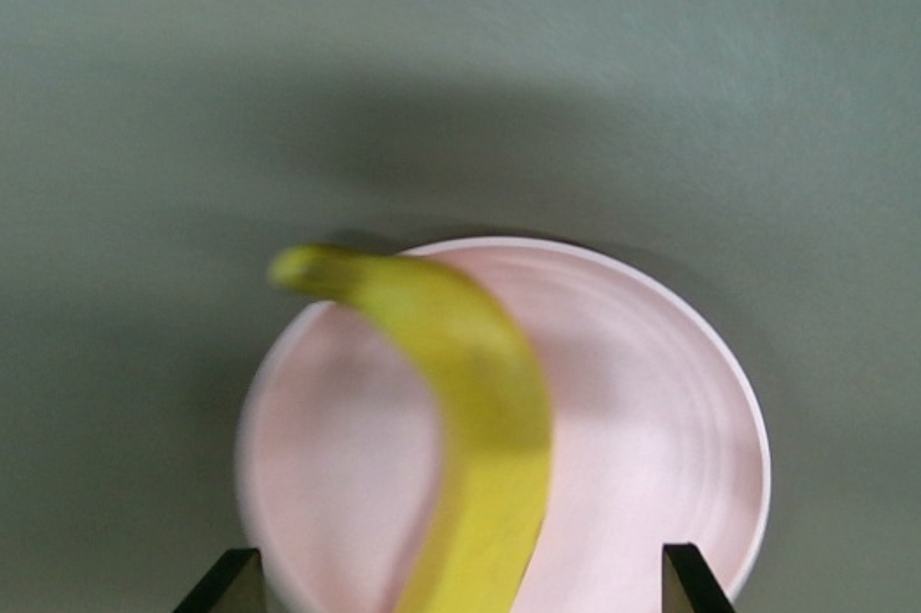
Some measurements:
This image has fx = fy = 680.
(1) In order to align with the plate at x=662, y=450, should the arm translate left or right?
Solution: That's right.
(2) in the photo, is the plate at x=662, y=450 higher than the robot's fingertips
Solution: Yes.
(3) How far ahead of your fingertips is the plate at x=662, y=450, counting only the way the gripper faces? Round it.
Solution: 10cm from the fingertips.
